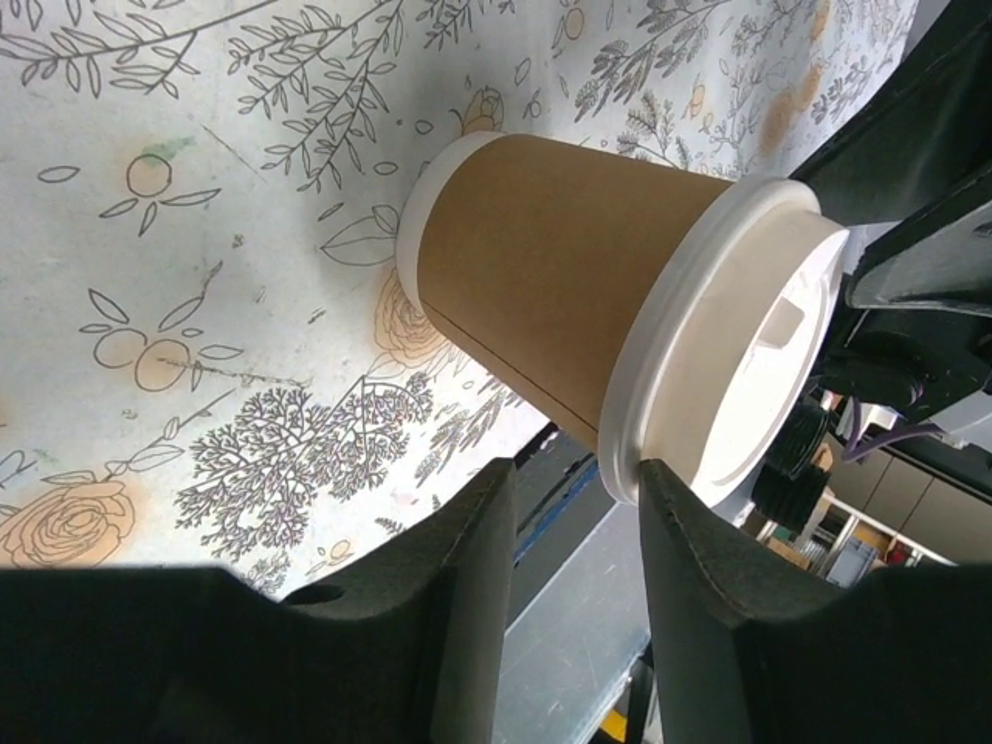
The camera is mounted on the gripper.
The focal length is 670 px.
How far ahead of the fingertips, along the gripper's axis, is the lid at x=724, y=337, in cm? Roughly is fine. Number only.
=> 1
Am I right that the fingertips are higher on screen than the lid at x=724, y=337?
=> No.
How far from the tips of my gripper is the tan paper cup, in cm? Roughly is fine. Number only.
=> 4
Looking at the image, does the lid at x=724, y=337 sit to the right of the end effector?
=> Yes.
